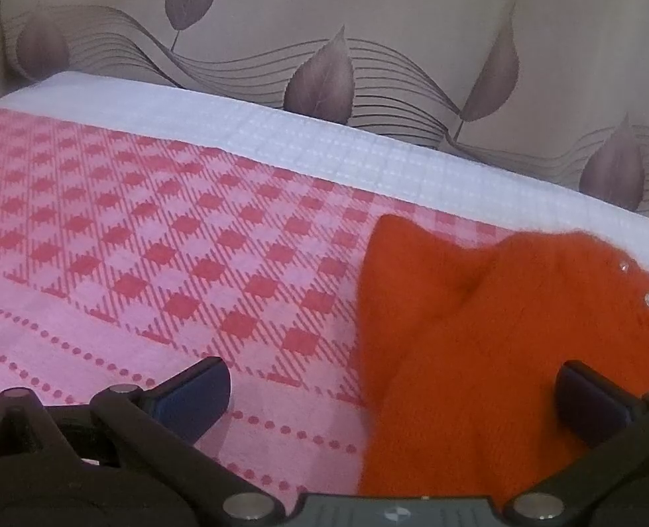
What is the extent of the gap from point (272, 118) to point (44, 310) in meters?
0.25

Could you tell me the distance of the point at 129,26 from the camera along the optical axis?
0.40 meters

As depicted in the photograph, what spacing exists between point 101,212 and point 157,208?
3.2 cm

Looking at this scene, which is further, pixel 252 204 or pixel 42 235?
pixel 252 204

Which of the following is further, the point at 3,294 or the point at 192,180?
the point at 192,180

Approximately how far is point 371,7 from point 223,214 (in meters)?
0.20

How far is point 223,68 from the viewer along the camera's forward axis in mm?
399

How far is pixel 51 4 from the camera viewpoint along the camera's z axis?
373 millimetres

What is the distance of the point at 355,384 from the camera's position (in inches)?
7.02

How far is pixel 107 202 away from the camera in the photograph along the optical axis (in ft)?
0.83

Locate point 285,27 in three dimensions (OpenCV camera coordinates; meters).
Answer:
(-0.036, -0.188, 0.365)

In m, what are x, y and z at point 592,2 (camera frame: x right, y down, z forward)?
(0.184, -0.185, 0.274)

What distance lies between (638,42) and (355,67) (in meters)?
0.22

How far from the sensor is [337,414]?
0.17m

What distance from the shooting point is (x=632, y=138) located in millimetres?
322

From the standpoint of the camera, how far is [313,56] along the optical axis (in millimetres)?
371

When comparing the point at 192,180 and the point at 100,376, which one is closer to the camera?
the point at 100,376
